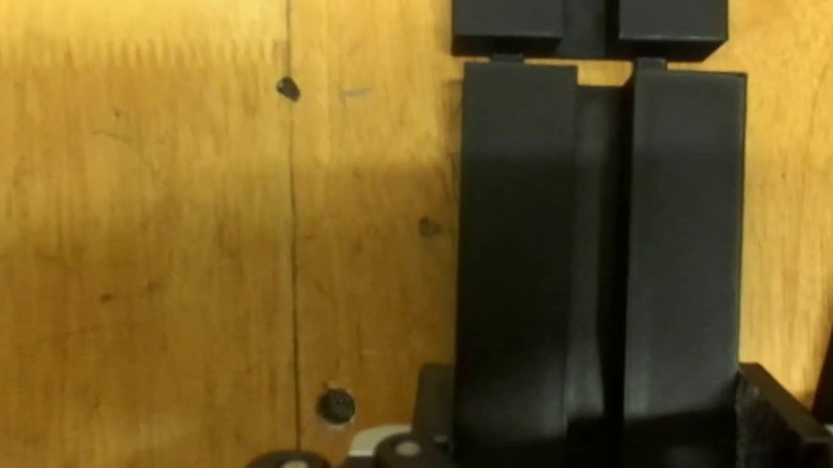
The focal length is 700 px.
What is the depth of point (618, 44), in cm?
16.4
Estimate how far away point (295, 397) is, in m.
0.169
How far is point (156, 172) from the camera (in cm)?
16.8
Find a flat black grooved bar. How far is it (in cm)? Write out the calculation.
Pixel: (685, 241)
Opposite edges: (626, 310), (739, 313)
Size in the image = √((739 − 626)² + (313 − 310)²) = 113 px
True size ≈ 2.5 cm
Depth = focal length × true size ÷ size in the image = 700 × 2.5 ÷ 113 = 15.5 cm
